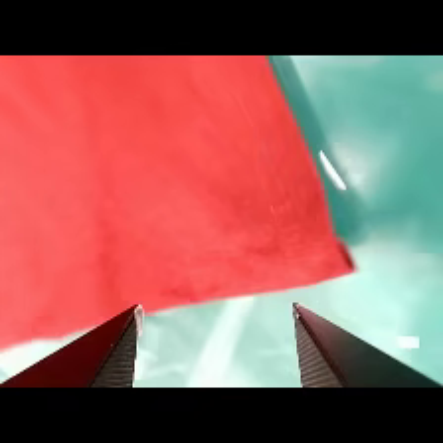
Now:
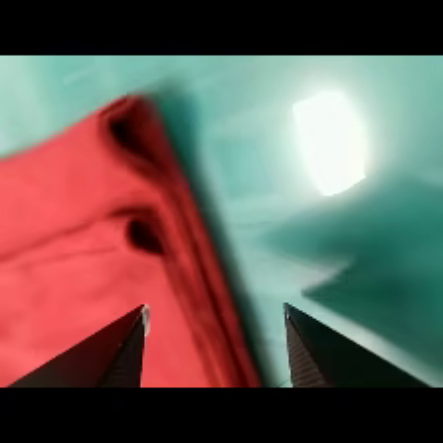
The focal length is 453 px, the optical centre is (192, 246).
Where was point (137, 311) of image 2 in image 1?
on the gripper
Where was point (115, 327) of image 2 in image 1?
on the gripper
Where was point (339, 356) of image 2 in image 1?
on the gripper
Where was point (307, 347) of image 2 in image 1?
on the gripper
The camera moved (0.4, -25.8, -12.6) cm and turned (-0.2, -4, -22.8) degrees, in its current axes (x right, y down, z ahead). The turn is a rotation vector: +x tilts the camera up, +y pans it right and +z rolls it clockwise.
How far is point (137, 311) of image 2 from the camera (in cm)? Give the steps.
Same point in image 1: it moves with the camera, so can't triangulate
Estimated depth ≈ 15.9 cm
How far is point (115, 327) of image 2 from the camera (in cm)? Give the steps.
Same point in image 1: it moves with the camera, so can't triangulate
Estimated depth ≈ 14.4 cm
